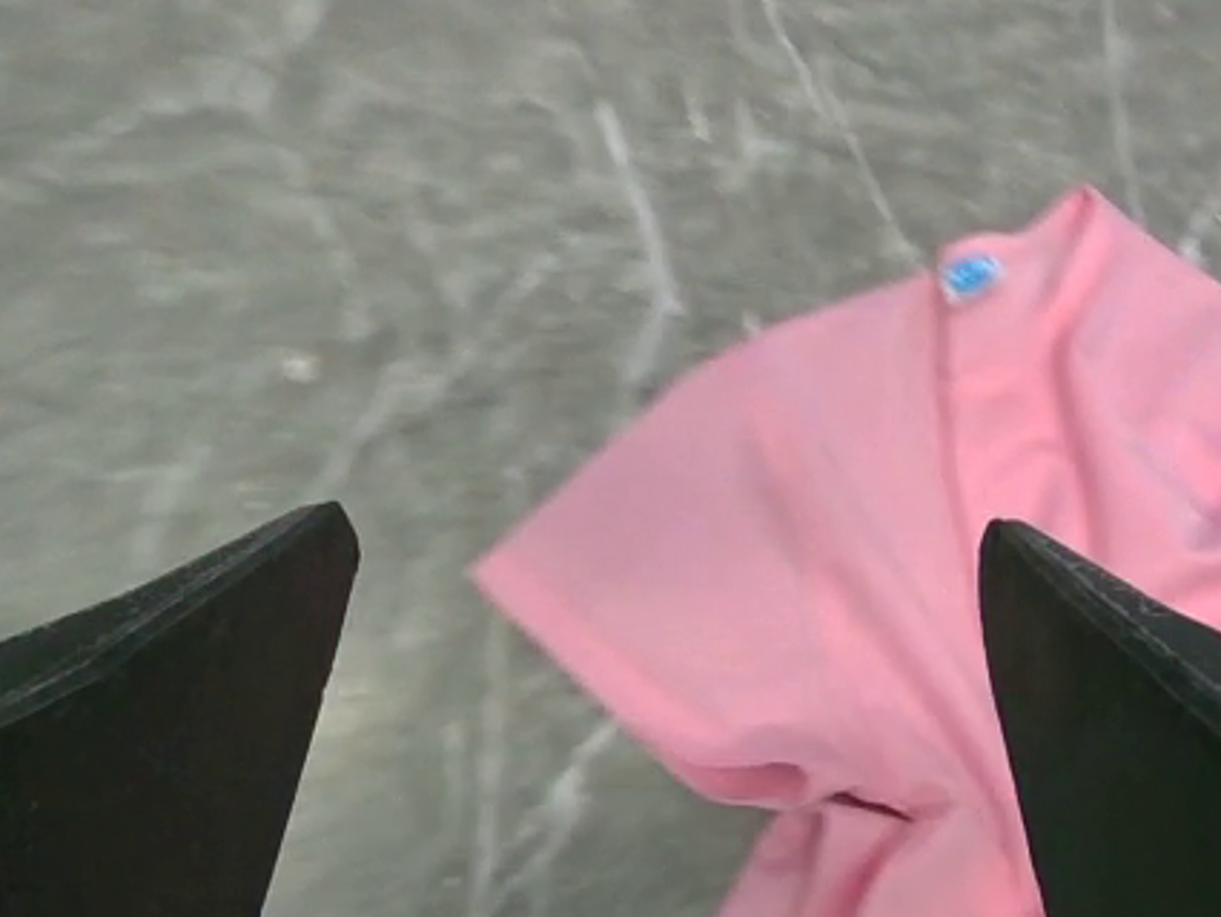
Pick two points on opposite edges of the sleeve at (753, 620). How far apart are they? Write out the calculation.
Physical size: about 13.3 cm
Endpoints: (603, 452), (838, 715)
Size in the image = sqrt((838 - 603)^2 + (715 - 452)^2) = 353 px
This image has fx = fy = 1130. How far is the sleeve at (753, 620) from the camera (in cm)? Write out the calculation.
Distance = focal length * physical size / size in the image = 1130 * 13.3 / 353 = 42.6 cm
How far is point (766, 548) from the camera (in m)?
0.435
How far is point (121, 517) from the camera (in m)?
0.382
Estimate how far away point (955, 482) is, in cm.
46.1
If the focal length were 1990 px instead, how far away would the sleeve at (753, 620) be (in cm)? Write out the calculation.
Distance = focal length * physical size / size in the image = 1990 * 13.3 / 353 = 75.0 cm
